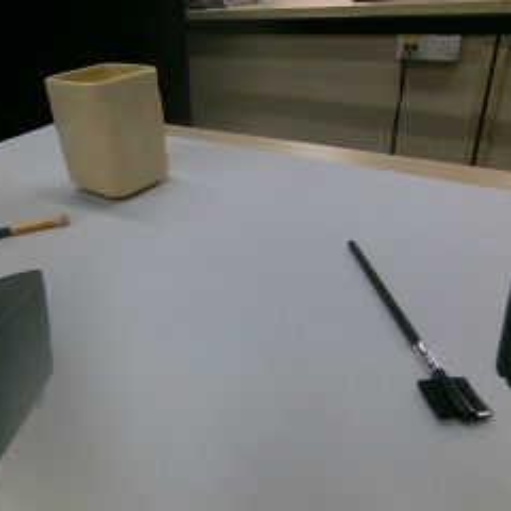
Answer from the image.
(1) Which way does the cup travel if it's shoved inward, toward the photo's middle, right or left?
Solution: right
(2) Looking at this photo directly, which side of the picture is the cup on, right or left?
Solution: left
